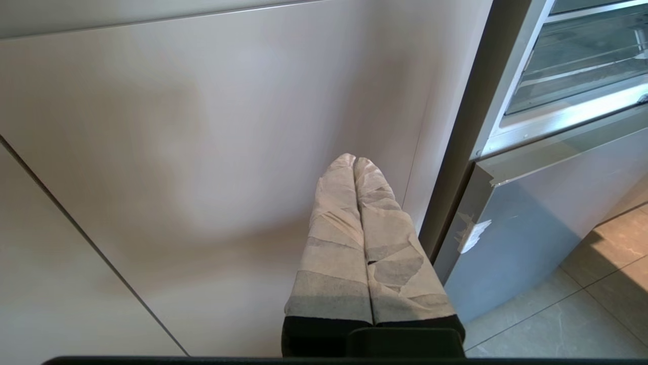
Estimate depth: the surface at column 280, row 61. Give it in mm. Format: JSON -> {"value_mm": 340}
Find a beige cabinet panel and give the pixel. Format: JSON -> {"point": [202, 152]}
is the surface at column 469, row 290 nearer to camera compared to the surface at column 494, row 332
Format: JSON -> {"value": true}
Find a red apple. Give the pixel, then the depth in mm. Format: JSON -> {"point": null, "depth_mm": null}
